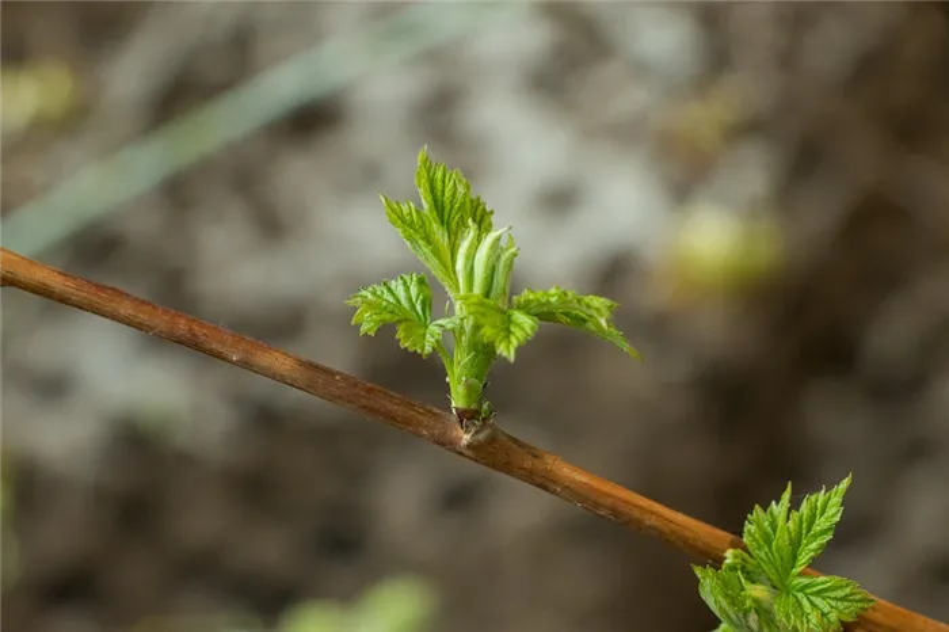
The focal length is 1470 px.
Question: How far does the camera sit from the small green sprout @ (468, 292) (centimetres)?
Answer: 23.0 cm

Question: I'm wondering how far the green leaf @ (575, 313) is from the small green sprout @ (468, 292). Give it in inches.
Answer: 0.7 in

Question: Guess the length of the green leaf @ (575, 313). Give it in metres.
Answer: 0.021 m

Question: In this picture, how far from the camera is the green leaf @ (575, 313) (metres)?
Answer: 0.224 m

